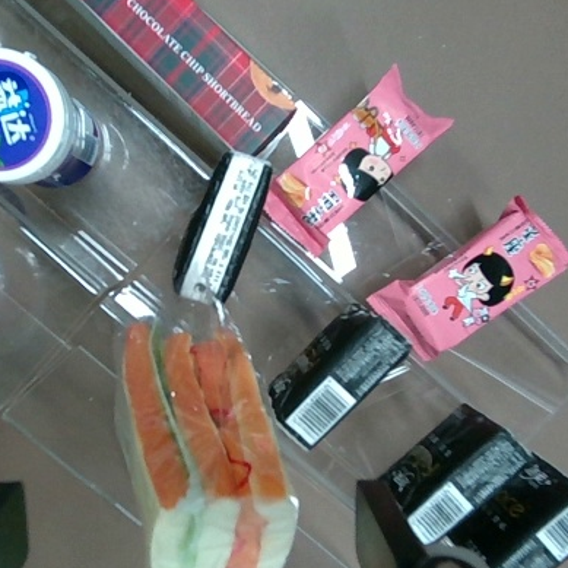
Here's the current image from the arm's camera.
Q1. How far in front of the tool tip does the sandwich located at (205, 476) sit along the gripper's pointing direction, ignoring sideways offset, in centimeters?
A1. 1.4 cm

